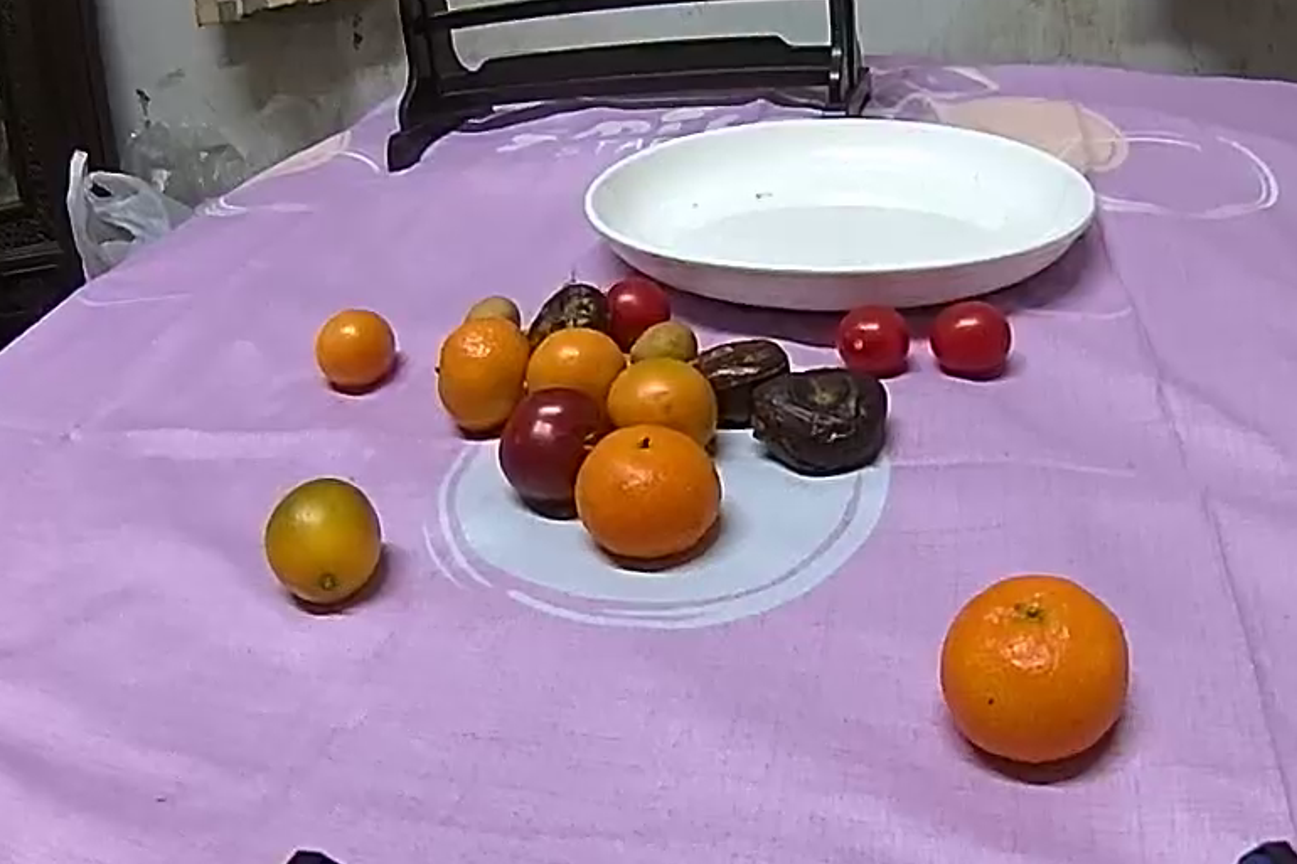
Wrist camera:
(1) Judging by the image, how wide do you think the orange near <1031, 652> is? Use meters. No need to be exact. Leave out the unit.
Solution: 0.04
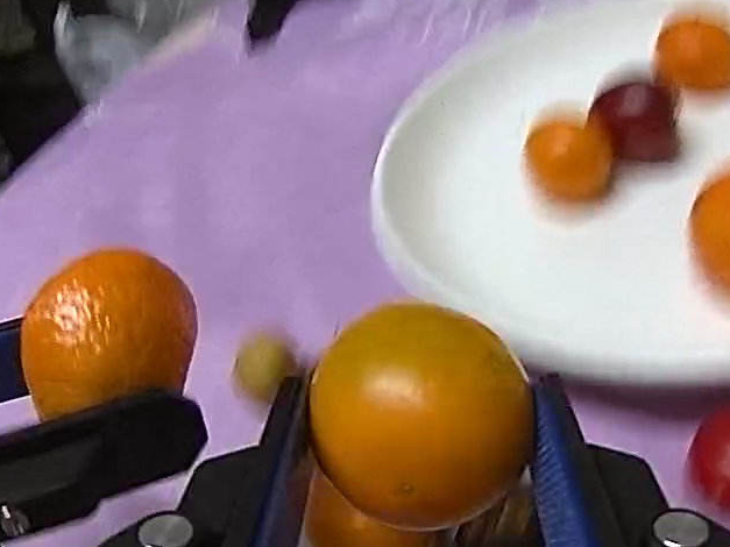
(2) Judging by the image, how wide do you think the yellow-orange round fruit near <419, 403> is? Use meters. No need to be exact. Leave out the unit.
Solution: 0.04
